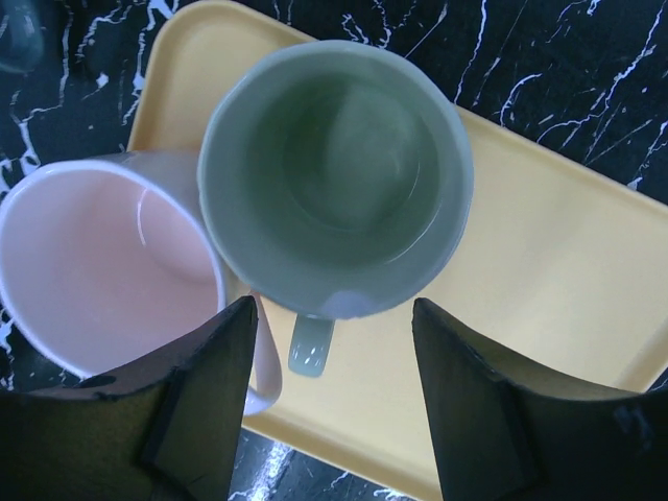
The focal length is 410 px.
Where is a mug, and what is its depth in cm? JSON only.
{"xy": [335, 153], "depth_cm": 20.4}
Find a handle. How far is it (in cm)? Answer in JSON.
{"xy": [311, 334], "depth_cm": 15.7}
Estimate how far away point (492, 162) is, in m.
0.20
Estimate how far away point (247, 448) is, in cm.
27.9
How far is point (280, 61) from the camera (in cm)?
11.8
